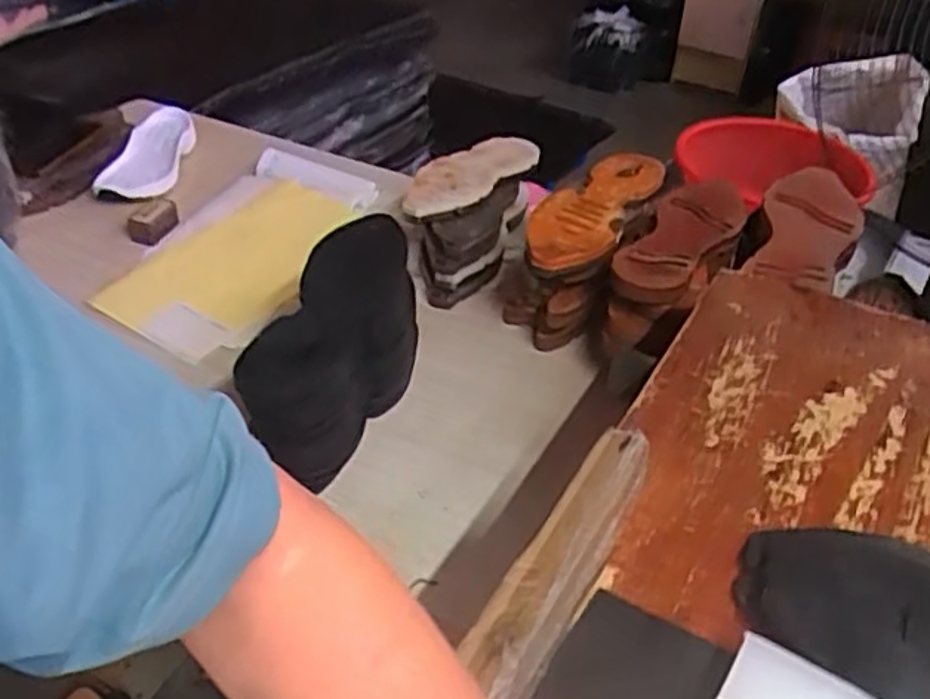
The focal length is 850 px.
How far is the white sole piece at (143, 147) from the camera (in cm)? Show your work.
Endpoints: (186, 111), (120, 197)
Real span ~ 17.1 cm
Span in pixels = sqrt((186 - 120)**2 + (197 - 111)**2) = 108 px
Distance = focal length * real span / span in pixels = 850 * 17.1 / 108 = 134.6 cm
